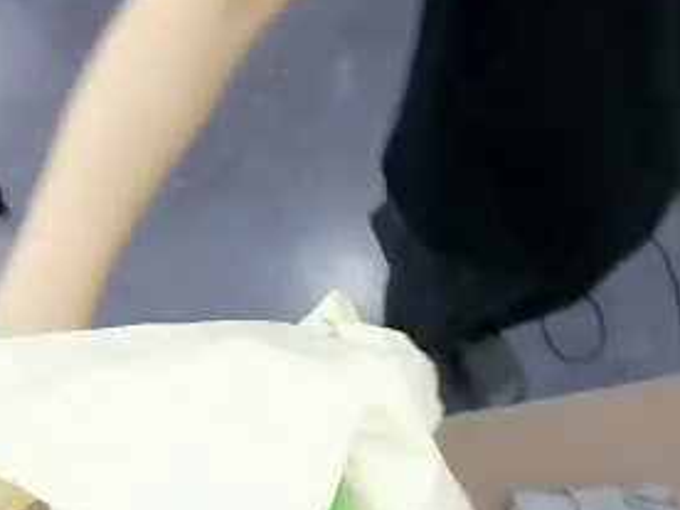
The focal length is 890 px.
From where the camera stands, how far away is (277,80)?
78.04 inches

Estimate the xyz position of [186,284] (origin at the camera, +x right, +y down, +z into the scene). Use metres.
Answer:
(-0.310, 0.061, 1.782)

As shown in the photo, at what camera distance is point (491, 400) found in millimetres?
1667

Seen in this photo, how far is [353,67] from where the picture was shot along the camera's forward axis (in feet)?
6.554

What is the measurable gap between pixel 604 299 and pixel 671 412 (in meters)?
1.005

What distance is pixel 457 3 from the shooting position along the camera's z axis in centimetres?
64.3

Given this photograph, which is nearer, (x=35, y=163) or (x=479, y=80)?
(x=479, y=80)

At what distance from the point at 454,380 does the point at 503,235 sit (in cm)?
83.6

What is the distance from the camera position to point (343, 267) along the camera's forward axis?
5.918 feet

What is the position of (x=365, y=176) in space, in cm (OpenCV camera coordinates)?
(5.6, -16.7, 188.8)

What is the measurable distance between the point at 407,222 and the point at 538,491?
348 millimetres

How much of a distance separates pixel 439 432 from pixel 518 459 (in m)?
0.077

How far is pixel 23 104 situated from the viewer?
1940 millimetres

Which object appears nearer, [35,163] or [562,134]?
[562,134]

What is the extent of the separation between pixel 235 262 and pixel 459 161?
105.0cm

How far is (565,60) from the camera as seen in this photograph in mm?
633

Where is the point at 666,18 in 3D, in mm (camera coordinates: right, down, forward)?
(232, -164, 584)

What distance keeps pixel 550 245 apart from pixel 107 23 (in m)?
1.494

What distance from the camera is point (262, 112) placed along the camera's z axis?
1.945m

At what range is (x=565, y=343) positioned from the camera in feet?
5.746
